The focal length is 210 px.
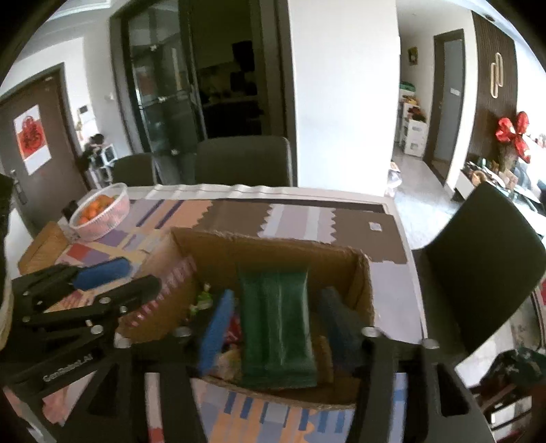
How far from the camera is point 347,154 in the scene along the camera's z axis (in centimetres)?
118.7

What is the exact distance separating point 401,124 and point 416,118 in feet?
1.311

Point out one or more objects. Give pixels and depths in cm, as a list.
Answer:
- dark green packet [276, 327]: 10.4 cm

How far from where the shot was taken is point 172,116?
4.545 ft

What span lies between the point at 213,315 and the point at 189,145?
1812mm

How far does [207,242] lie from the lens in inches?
9.46

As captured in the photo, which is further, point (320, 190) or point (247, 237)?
point (320, 190)

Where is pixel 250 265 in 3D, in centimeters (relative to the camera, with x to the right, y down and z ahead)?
(-3.0, 3.6, 24.7)

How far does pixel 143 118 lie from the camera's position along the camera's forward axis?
55.04 inches

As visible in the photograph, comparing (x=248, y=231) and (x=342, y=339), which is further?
(x=248, y=231)

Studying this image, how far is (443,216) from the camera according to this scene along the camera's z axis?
5.211ft

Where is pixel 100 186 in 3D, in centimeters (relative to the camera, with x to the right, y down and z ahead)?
(-191.0, -52.7, 164.2)

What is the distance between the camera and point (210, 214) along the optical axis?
20.62 inches

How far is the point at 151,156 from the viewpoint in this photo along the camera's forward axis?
2.347ft

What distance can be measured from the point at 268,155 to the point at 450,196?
234.2 cm

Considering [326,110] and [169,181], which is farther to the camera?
[169,181]

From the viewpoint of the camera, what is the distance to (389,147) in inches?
42.41

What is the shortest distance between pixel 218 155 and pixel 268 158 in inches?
7.38
